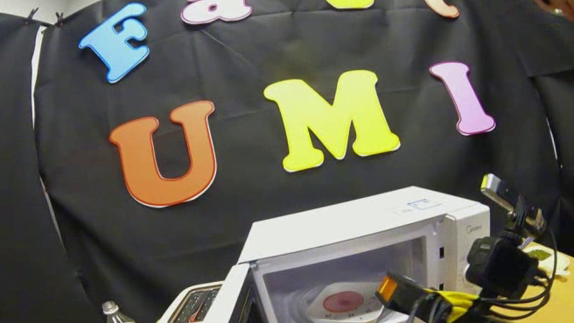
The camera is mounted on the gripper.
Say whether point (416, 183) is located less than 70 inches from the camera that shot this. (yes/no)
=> Yes.
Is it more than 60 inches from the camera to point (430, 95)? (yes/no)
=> No.
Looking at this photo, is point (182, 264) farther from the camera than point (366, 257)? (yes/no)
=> Yes.
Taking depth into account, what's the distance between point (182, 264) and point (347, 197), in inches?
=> 19.2
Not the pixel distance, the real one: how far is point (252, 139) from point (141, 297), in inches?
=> 23.3
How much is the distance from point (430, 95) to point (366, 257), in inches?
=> 23.3
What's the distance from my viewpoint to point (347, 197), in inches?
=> 29.1
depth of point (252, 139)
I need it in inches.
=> 28.7
